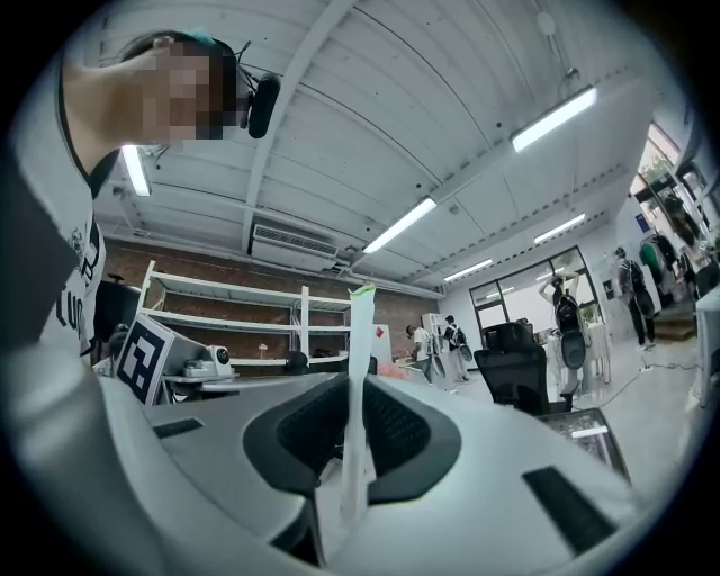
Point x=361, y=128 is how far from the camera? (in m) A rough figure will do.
1.13 m
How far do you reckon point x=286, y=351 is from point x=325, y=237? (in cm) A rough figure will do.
175 cm
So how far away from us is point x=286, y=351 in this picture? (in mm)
2195 mm
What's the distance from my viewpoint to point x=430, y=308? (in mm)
4718 mm
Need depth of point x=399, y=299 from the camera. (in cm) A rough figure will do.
405 cm
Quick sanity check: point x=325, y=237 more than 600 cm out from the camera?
Nope
